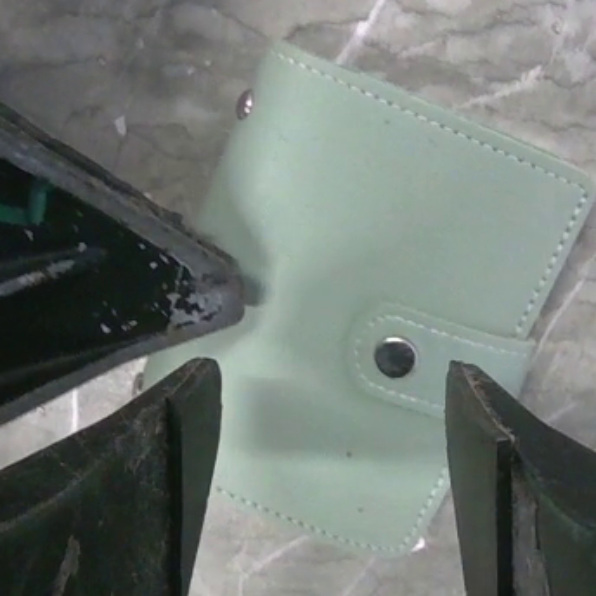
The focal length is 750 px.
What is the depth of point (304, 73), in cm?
17.2
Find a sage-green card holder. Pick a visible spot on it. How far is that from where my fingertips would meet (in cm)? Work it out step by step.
Where the fingertips would meet: at (331, 385), depth ≈ 14.9 cm
Sage-green card holder: at (394, 217), depth ≈ 17.8 cm
Forward = object depth - fingertip depth = 17.8 - 14.9 = 2.9 cm
Right of the fingertips ≈ 1.4 cm
Down from the fingertips ≈ -3.6 cm
Total distance = √(forward² + right² + down²) = √(2.9² + 1.4² + (-3.6)²) = 4.8 cm
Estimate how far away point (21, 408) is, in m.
0.135
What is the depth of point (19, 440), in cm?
19.5
